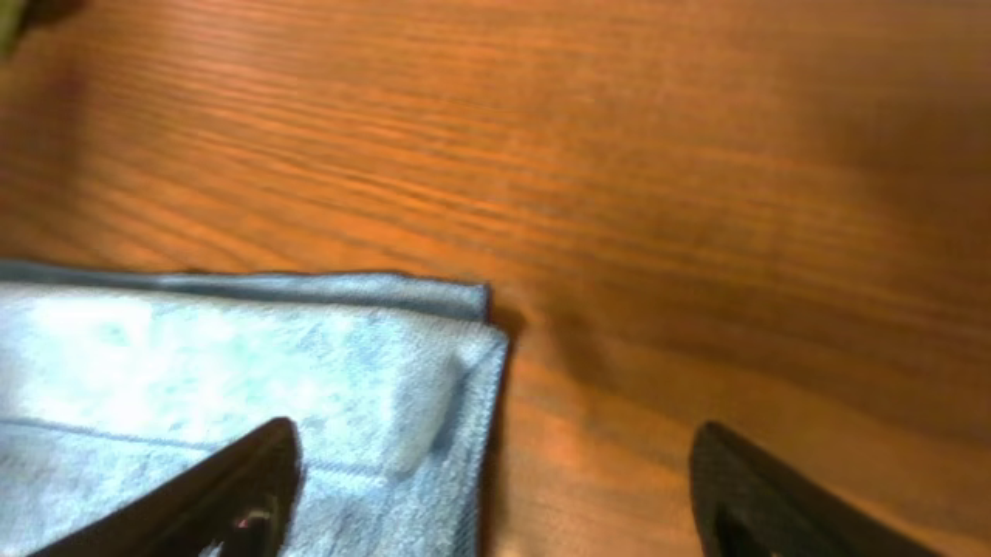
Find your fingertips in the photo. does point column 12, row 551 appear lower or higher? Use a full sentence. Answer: In the photo, point column 12, row 551 appears lower than the fingertips.
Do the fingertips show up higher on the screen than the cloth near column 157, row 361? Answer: No.
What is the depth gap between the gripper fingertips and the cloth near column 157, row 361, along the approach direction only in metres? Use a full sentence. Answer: Projected onto the approach axis, the distance from the fingertips to the cloth near column 157, row 361 comes to 0.086 m.
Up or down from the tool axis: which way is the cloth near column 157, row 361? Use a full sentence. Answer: In gripper coordinates, pointing straight at the cloth near column 157, row 361 requires the gripper to move down.
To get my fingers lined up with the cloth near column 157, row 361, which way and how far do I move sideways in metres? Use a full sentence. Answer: The side offset from the fingertips to the cloth near column 157, row 361 works out to 0.127 m to the left.
